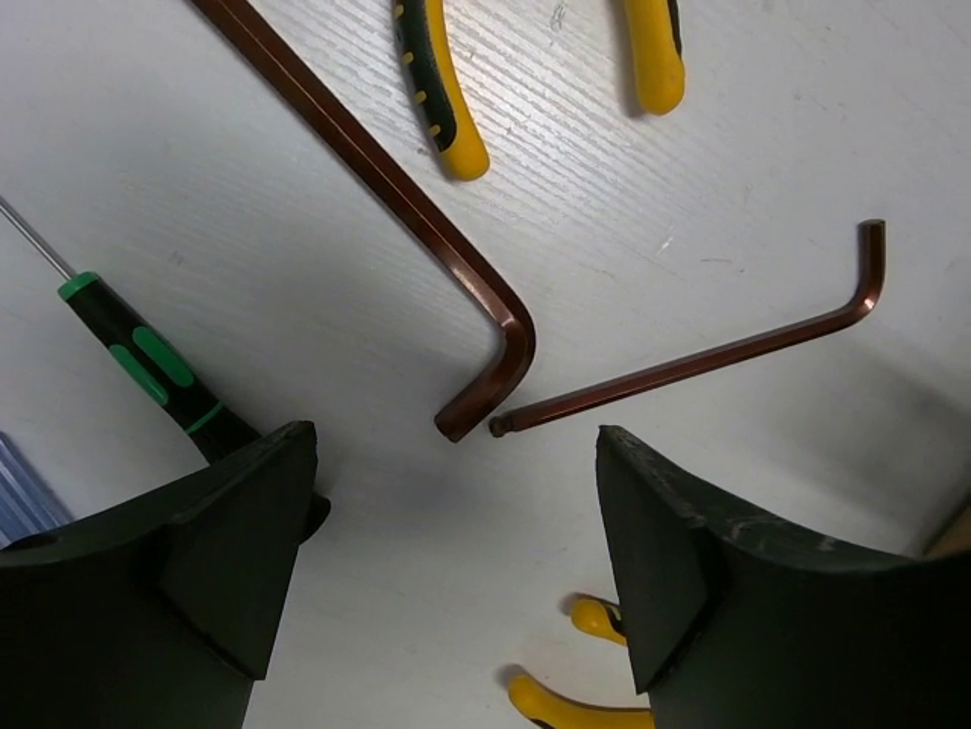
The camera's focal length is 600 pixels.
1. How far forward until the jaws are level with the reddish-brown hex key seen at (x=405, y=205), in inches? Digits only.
2.3
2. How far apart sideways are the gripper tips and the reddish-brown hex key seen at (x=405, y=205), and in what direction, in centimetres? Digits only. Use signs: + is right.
-1.4
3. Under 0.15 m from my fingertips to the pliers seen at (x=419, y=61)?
yes
